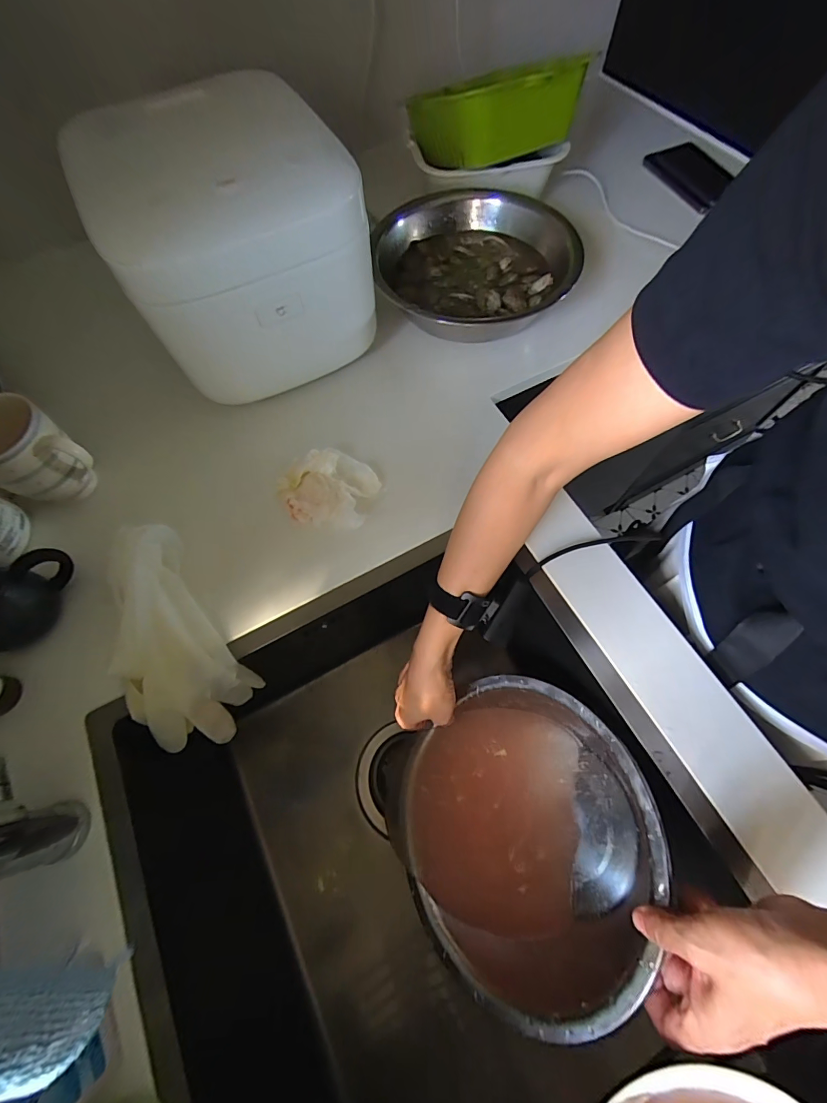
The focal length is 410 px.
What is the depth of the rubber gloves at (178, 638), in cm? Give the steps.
Edge pixels: (118, 537), (235, 735)
Real size ≈ 22.4 cm
Size in the image = √((235 − 118)² + (735 − 537)²) = 230 px
Depth = focal length × real size ÷ size in the image = 410 × 22.4 ÷ 230 = 39.9 cm
